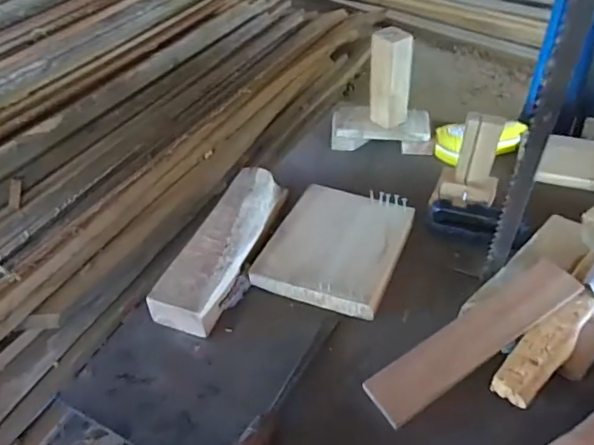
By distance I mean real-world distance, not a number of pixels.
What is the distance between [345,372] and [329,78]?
1.66 metres

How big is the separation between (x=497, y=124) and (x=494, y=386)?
31.1cm

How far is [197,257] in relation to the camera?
1.834 feet

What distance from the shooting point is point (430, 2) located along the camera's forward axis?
2444mm

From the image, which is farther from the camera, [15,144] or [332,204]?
[15,144]

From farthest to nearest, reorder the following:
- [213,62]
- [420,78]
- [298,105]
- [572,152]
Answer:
[420,78] → [298,105] → [213,62] → [572,152]

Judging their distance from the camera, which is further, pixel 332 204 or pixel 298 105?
pixel 298 105

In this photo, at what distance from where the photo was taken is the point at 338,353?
0.50 meters

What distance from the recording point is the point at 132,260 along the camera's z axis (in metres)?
1.30

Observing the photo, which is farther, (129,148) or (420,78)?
(420,78)

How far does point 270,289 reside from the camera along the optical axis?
0.56 metres

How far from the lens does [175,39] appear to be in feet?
4.96

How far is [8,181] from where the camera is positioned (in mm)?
1198

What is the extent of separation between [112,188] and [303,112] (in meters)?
0.78

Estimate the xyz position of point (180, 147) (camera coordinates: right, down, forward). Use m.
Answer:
(-0.346, -0.222, 1.516)

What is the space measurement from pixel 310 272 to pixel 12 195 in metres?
0.95

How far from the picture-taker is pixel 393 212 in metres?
0.61

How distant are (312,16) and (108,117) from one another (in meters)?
1.17

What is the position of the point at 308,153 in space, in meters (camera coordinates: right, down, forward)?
(0.017, -0.101, 0.746)

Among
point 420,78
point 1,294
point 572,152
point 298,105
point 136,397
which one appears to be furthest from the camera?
point 420,78

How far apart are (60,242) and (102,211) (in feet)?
0.42

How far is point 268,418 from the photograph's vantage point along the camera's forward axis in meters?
0.44

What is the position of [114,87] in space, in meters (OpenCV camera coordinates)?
(-0.488, -0.363, 1.365)
